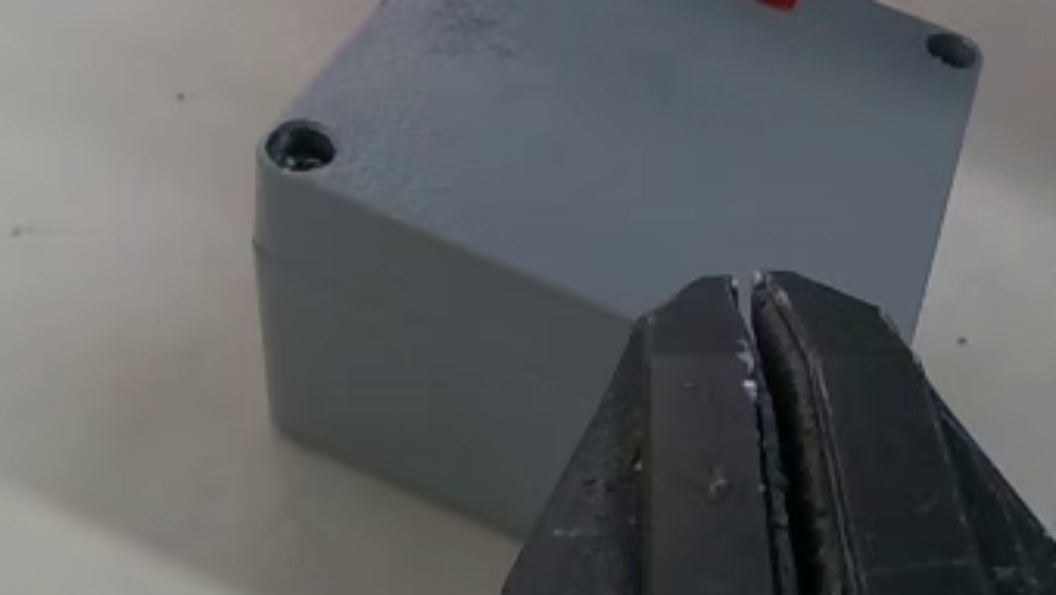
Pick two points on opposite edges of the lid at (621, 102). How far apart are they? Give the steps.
True size ~ 7.7 cm
Endpoints: (341, 53), (955, 162)
Size in pixels = sqrt((955 - 341)**2 + (162 - 53)**2) = 624 px
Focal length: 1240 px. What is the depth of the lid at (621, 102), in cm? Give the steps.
Depth = focal length * true size / size in pixels = 1240 * 7.7 / 624 = 15.3 cm
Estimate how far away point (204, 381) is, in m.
0.182
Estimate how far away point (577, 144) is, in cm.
14.5
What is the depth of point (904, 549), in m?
0.063
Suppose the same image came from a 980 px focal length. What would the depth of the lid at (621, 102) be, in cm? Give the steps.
Depth = focal length * true size / size in pixels = 980 * 7.7 / 624 = 12.1 cm
